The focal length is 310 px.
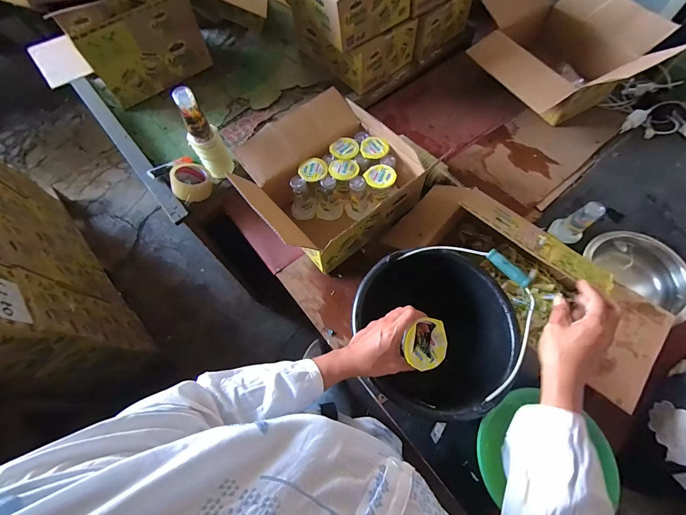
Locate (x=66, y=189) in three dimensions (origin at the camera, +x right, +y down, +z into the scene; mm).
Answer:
(-1561, -386, 1757)

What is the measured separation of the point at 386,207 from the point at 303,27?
2.276 ft

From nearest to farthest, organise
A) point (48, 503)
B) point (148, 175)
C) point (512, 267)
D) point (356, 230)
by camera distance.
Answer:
point (48, 503) → point (512, 267) → point (356, 230) → point (148, 175)

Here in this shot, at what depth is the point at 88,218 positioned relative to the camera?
1.593 m

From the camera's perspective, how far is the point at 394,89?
1017 mm

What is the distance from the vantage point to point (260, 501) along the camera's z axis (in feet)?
0.666

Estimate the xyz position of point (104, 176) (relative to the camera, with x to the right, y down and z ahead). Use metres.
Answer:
(-1.365, -0.462, 1.784)

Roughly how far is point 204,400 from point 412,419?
46.3cm

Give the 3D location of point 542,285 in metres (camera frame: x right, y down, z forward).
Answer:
(0.441, 0.061, 0.688)

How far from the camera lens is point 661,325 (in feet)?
1.918

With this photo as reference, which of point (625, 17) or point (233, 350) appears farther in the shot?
point (233, 350)

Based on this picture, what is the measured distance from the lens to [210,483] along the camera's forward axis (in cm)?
20.4

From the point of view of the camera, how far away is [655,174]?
0.881m

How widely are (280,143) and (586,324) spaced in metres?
0.689

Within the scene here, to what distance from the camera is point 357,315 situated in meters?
0.524

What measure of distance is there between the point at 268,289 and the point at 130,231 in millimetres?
897

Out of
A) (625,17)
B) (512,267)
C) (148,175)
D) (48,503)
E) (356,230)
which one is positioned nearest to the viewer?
(48,503)

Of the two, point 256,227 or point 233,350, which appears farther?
point 233,350

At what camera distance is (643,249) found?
71.7cm

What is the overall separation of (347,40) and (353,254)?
58.2 cm

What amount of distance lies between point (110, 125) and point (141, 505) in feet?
3.610

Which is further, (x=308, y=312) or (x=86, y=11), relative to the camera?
(x=86, y=11)

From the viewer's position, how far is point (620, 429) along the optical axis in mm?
632
